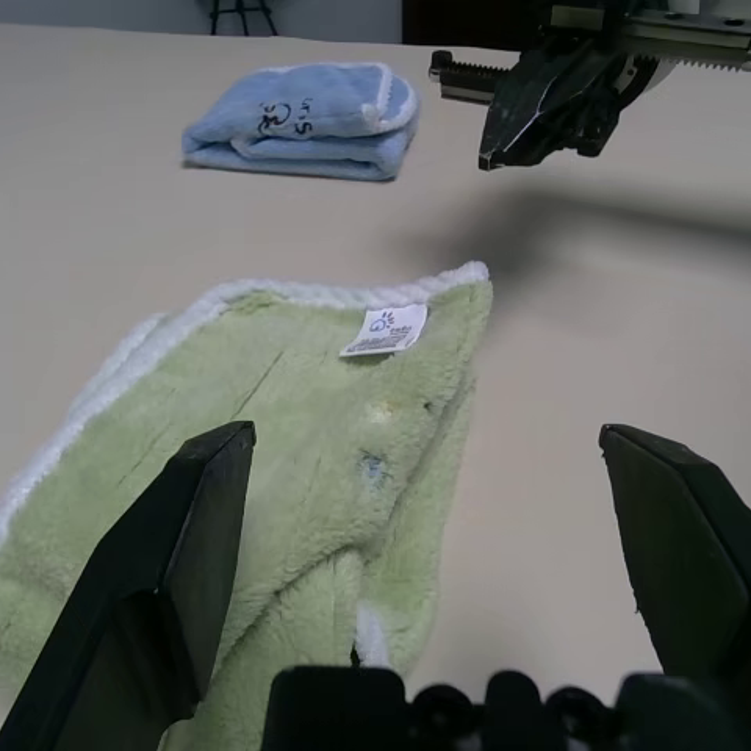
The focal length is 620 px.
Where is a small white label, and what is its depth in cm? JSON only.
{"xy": [391, 329], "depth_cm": 22.1}
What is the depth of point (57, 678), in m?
0.064
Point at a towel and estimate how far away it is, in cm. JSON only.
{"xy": [360, 434], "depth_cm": 18.9}
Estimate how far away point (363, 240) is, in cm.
37.8
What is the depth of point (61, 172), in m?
0.478
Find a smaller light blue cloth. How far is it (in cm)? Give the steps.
Location: (323, 118)
Edge pixels: (199, 121), (415, 121)
Size in pixels = 415 - 199 = 216 px
Real size ~ 16.1 cm
Distance from the camera = focal length * real size / size in pixels = 620 * 16.1 / 216 = 46.2 cm
